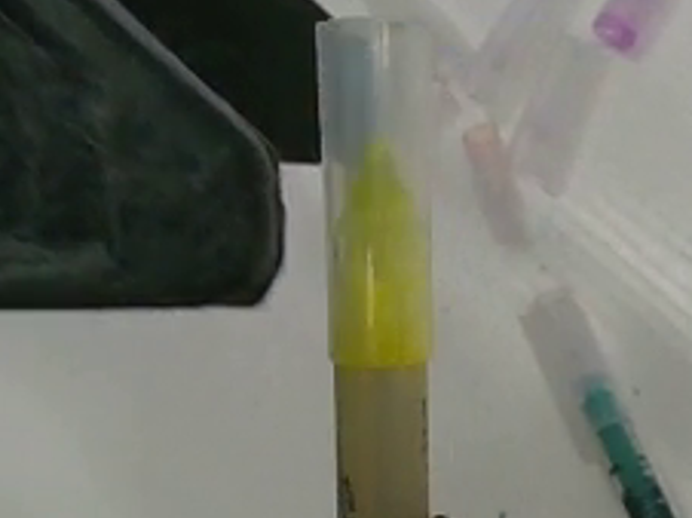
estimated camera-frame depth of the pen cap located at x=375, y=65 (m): 0.137
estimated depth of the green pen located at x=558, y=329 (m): 0.309
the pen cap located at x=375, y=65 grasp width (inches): 0.5
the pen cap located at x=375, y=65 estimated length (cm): 3.9
